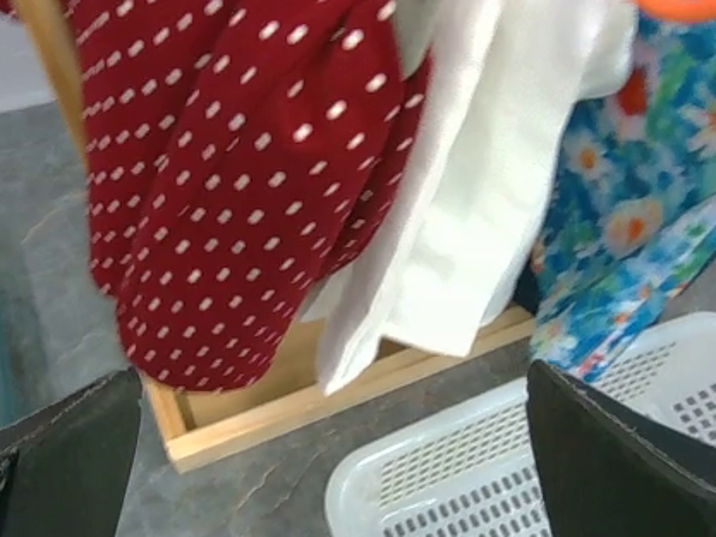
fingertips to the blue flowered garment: 229 mm
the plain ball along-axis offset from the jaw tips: can't see any plain ball
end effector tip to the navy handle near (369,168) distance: can't see any navy handle
